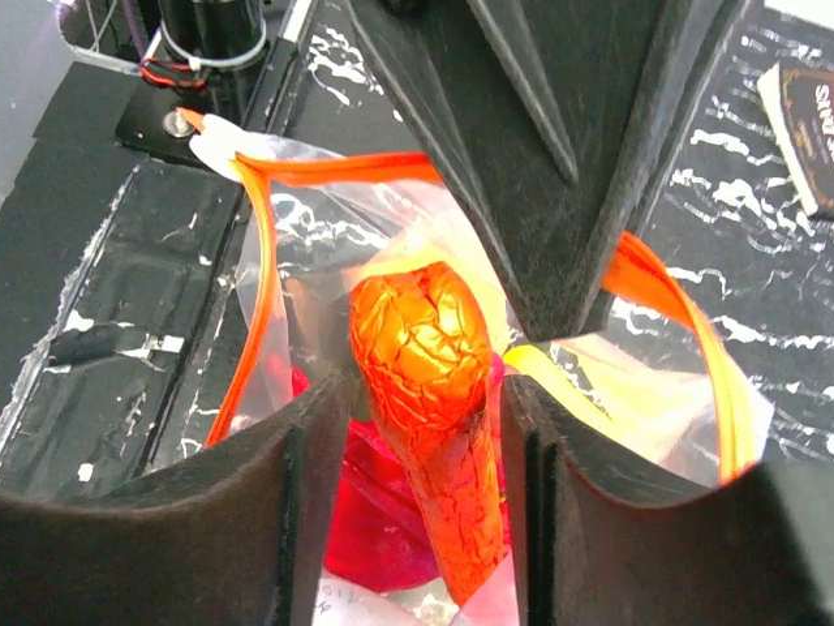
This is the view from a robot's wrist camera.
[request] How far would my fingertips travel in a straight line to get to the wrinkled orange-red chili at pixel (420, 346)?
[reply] approx. 2.7 centimetres
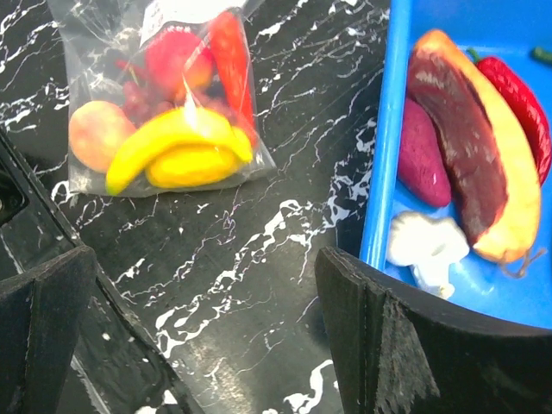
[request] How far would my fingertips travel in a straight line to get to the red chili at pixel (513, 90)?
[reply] approx. 40.7 centimetres
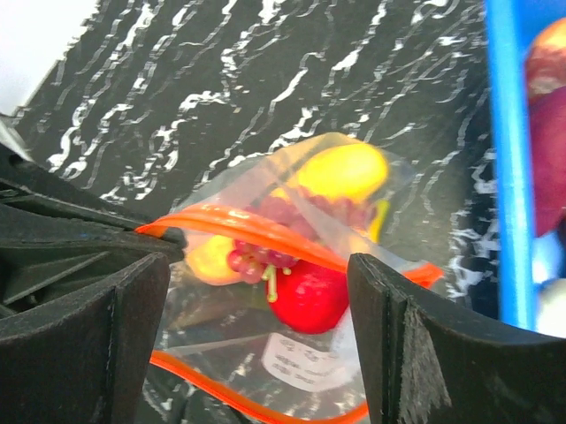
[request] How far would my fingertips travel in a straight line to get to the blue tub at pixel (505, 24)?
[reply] approx. 22.5 centimetres
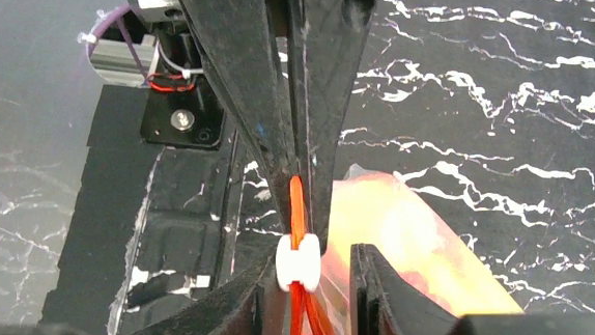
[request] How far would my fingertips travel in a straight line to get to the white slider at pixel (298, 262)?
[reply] approx. 2.5 centimetres
